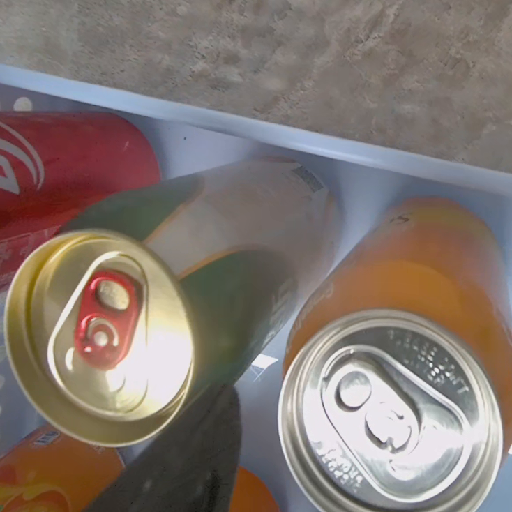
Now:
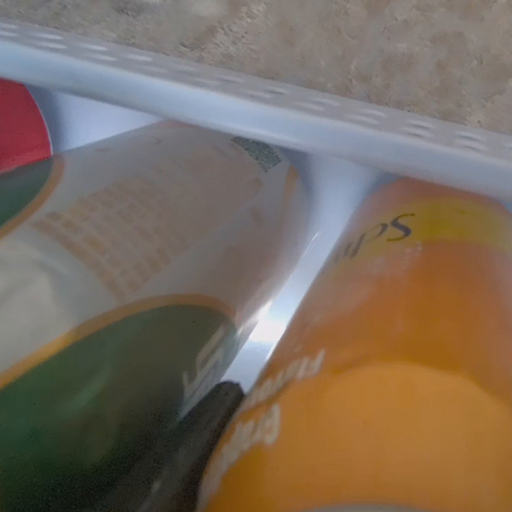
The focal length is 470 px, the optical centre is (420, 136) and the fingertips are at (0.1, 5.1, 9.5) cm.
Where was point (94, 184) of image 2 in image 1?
[222, 185]
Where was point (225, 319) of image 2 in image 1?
[293, 274]
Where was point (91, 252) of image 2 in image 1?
[229, 216]
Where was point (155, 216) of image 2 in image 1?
[256, 204]
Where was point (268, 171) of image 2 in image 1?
[315, 192]
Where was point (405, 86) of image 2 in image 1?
[410, 135]
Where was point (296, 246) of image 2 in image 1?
[333, 244]
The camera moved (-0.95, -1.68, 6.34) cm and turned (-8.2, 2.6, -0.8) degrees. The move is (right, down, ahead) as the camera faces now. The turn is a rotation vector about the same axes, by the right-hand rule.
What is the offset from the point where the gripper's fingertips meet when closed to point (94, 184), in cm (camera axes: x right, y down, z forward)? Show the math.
In image 1: (222, 185)
Lens distortion: small
Without the rotation = (222, 185) rotated by (8.2, -2.6, 0.8) degrees = (197, 115)
Parallax in x = 197 − 94 = 103 px
Pixels from centre = 197 − 420 = -223 px
Depth = (focal length × move right − pixels from centre × move ahead) ÷ parallax = (470 × (-0.95) − (-223) × 6.34) ÷ 103 = (-446.5 − (-1413.82)) ÷ 103 = 967.32 ÷ 103 = 9.4 cm
Right of the camera = (x − centre x) × depth ÷ focal length = (94 − 420) × 9.4 ÷ 470 = -6.5 cm
Down from the camera = (y − centre y) × depth ÷ focal length = (184 − 136) × 9.4 ÷ 470 = 1.0 cm
Offset = (right, down, depth) − fingertips = (-6.5, 1.0, 9.4) − (0.1, 5.1, 9.5) = (-6.6, -4.1, -0.1) cm
Between the fingers? no
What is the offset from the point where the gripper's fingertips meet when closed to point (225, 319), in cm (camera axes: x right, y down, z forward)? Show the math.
In image 1: (293, 274)
Lens distortion: small
Without the rotation = (293, 274) rotated by (8.2, -2.6, 0.8) degrees = (273, 203)
Parallax in y = 203 − 319 = -116 px
Pixels from centre = 203 − 136 = 67 px
Depth = (focal length × move down − pixels from centre × move ahead) ÷ parallax = (470 × (-1.68) − 67 × 6.34) ÷ (-116) = (-789.6 − 424.78) ÷ (-116) = -1214.38 ÷ (-116) = 10.5 cm
Right of the camera ≈ -4.3 cm
Down from the camera ≈ 3.8 cm
Offset = (right, down, depth) − fingertips = (-4.3, 3.8, 10.5) − (0.1, 5.1, 9.5) = (-4.4, -1.3, 1.0) cm
Between the fingers? maybe
